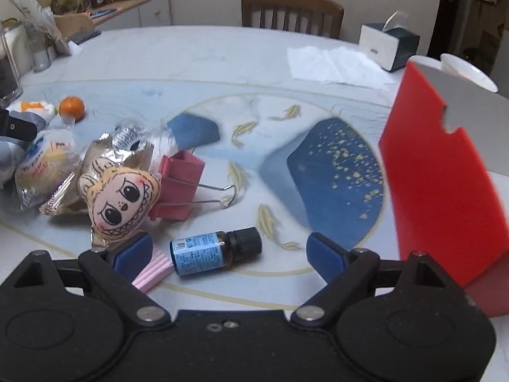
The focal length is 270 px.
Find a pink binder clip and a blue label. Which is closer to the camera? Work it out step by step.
Pink binder clip: pixel (179, 184), depth ≈ 19.5 cm
Blue label: pixel (214, 251), depth ≈ 17.1 cm
Comparison: 17.1 < 19.5
Answer: blue label
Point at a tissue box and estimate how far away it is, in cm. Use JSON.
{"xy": [388, 46], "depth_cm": 40.8}
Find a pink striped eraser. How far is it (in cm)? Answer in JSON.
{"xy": [152, 273], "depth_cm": 17.6}
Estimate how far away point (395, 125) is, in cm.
23.5
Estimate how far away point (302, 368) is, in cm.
4.0
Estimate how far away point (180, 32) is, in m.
0.575
